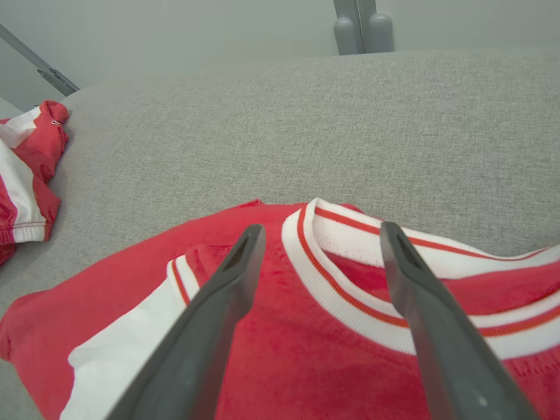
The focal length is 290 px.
<question>Need depth of the striped collar at <341, 291> from the camera. Answer in cm. Round it.</question>
<answer>12</answer>
<question>From this vantage point, how far off is the spot at pixel <7, 55> in cm? Round it.</question>
<answer>92</answer>
<question>the spot at pixel <164, 52> vs the spot at pixel <191, 86>, which is further away</question>
<answer>spot at pixel <164, 52></answer>
<question>What's the z-distance of the spot at pixel <77, 308> from the camera in cm? Round it.</question>
<answer>20</answer>
<question>Out of the spot at pixel <280, 128> and the spot at pixel <340, 149>, which one is the farther away?</question>
<answer>spot at pixel <280, 128></answer>
